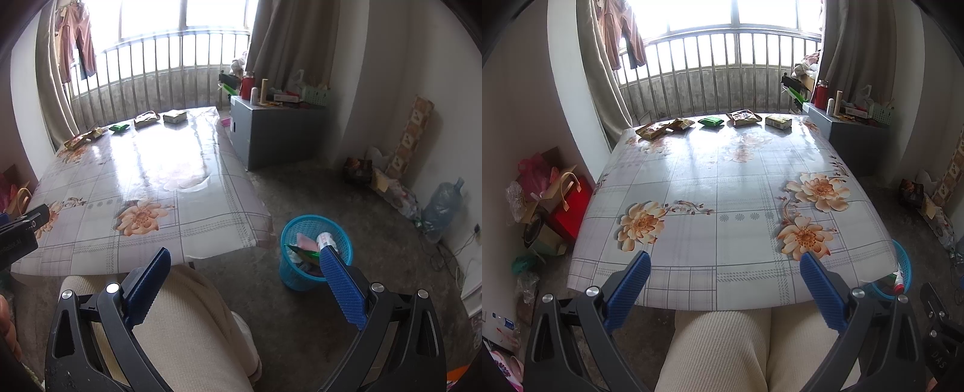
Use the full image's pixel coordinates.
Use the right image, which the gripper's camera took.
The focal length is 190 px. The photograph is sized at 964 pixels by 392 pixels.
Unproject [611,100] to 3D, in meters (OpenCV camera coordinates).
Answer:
(-0.767, -0.710, 0.962)

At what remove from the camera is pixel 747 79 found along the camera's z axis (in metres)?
1.74

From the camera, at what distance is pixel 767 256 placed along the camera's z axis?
242 mm

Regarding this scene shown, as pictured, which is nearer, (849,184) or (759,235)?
(759,235)

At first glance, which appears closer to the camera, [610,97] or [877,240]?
[877,240]

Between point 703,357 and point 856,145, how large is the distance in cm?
120.1

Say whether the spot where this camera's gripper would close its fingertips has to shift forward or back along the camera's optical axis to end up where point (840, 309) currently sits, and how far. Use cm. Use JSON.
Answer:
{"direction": "back", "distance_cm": 7.8}

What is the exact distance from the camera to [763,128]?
0.53 meters

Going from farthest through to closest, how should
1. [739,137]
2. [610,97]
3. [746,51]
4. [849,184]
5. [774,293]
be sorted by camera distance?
[746,51] > [610,97] > [739,137] > [849,184] > [774,293]

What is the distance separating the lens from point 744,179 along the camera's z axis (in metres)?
0.36

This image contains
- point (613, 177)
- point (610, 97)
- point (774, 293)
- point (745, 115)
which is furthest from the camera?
point (610, 97)

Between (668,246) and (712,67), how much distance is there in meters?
2.06

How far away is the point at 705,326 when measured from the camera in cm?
18.8

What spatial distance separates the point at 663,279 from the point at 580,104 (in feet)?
3.69

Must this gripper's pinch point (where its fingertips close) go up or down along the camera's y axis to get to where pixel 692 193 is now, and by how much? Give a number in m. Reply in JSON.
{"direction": "up", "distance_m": 0.052}

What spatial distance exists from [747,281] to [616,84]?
60.53 inches

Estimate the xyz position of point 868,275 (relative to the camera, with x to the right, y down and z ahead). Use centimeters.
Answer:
(21.3, 10.5, 19.2)

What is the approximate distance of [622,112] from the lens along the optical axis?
44.55 inches

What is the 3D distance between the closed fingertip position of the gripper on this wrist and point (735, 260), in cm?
12.1

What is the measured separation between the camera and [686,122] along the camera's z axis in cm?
56.0

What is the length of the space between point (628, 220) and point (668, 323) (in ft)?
1.59

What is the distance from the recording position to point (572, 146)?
743mm

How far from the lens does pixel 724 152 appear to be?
43.9 centimetres

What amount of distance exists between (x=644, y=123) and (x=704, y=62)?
0.96m

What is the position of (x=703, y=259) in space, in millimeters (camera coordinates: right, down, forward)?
(-27, 78, 247)

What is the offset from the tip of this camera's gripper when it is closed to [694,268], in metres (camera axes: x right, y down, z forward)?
(-0.038, 0.053, 0.107)

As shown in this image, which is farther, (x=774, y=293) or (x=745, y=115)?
(x=745, y=115)
